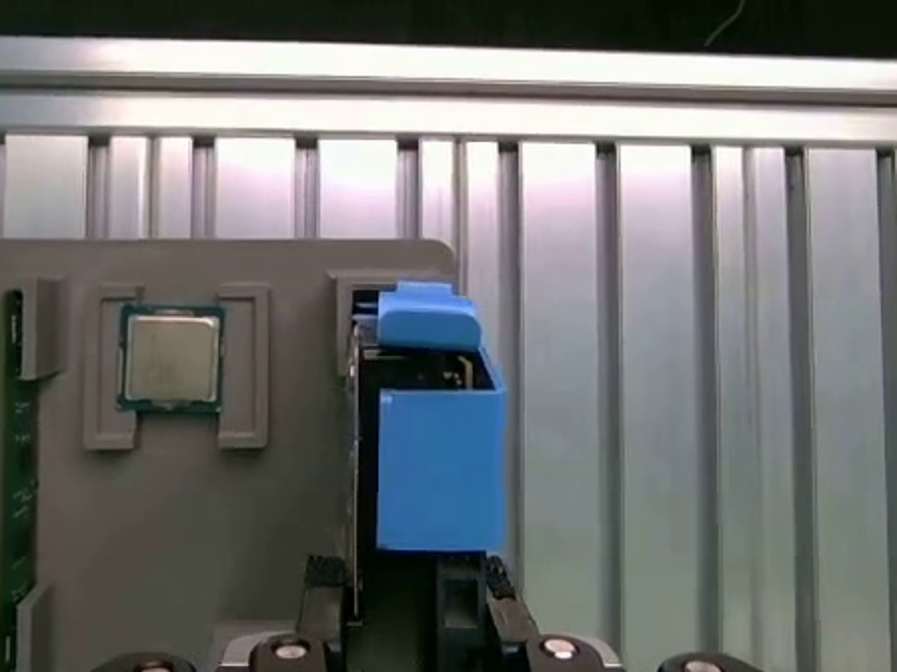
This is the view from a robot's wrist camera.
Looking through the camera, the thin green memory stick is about 26.9 cm away.
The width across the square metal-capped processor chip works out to 3.5 cm.
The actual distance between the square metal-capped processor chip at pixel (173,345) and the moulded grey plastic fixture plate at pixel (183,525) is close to 6.7 cm.
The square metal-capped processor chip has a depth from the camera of 27.7 cm.
